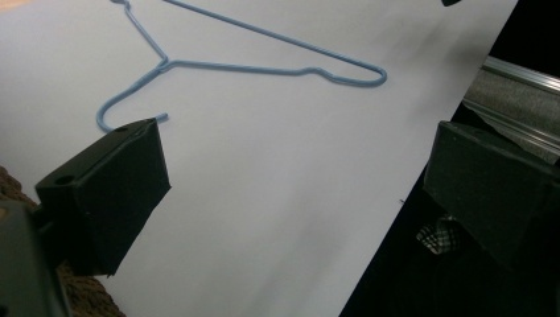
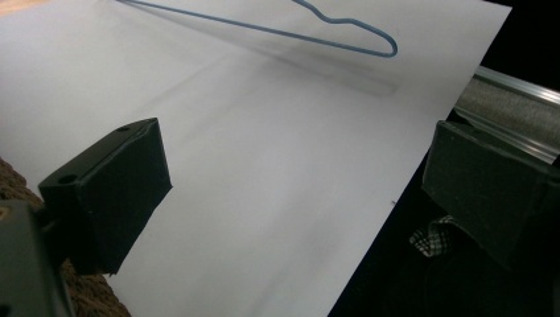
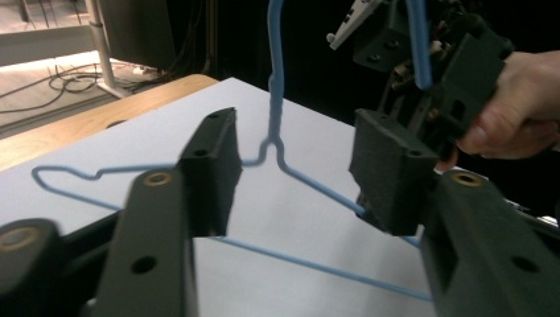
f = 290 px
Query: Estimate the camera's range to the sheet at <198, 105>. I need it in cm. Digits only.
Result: 50.1
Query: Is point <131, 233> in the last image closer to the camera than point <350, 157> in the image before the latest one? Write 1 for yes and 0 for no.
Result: 1
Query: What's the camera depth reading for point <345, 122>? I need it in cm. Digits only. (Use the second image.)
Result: 26.0
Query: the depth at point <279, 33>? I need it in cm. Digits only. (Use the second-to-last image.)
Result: 35.1
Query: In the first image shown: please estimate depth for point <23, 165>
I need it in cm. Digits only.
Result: 21.3
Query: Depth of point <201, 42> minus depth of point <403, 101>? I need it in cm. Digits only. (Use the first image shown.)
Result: 5.2
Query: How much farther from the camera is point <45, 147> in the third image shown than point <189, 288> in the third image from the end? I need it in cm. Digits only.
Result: 22.4
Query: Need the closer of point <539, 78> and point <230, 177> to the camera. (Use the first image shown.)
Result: point <230, 177>
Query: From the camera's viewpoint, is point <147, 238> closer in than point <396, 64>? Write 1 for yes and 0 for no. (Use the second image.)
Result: 1
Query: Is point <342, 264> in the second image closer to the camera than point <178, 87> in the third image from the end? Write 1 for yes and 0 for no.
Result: 1
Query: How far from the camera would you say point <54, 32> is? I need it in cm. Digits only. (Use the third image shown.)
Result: 156.9
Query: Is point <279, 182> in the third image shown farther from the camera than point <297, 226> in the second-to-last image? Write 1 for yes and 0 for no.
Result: 1
